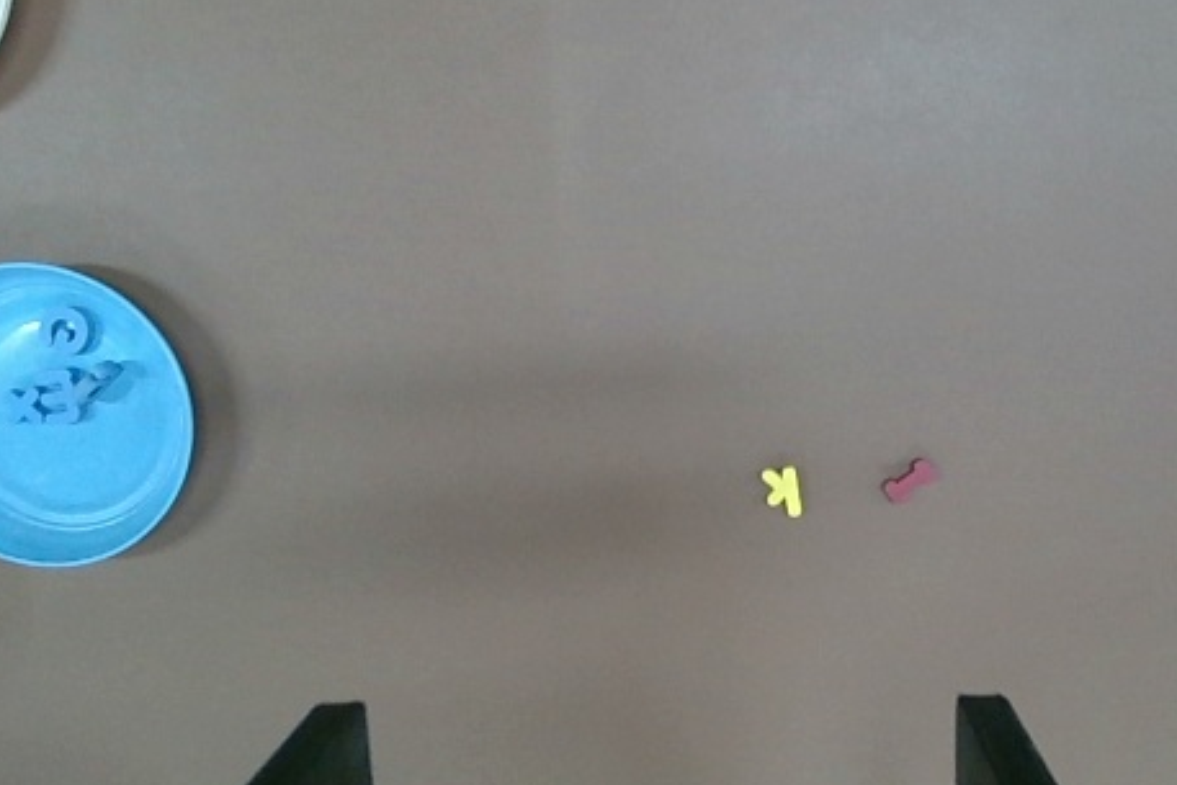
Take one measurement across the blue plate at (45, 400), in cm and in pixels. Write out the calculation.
Physical span ~ 19.7 cm
Opposite edges: (47, 266), (47, 564)
Span in pixels = 564 - 266 = 298 px
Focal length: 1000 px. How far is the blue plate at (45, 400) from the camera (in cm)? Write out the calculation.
Distance = focal length * physical span / span in pixels = 1000 * 19.7 / 298 = 66.1 cm
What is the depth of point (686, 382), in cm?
64.4
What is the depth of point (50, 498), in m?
0.653
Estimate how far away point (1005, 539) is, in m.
0.657
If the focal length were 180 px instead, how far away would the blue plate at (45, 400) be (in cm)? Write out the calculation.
Distance = focal length * physical span / span in pixels = 180 * 19.7 / 298 = 11.9 cm
